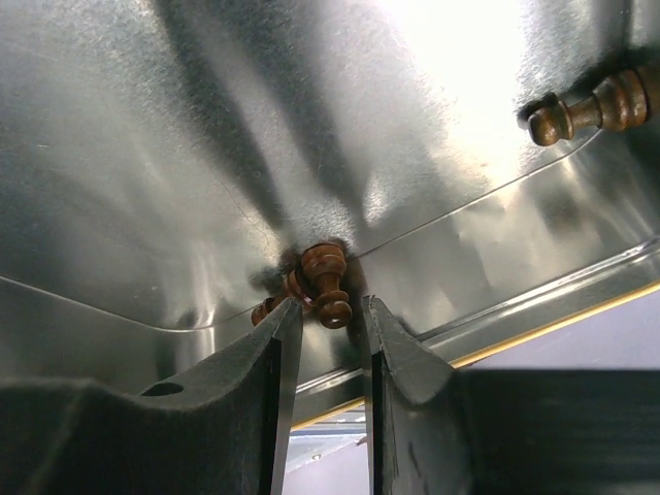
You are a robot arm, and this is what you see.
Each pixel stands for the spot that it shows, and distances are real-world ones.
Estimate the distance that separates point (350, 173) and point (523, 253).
61 mm.
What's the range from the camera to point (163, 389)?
74 mm.
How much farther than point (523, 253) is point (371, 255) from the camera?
29 mm.
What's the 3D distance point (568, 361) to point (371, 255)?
231 mm.
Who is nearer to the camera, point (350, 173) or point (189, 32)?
Point (189, 32).
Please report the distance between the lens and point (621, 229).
126 mm.
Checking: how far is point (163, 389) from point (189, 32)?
67 mm.
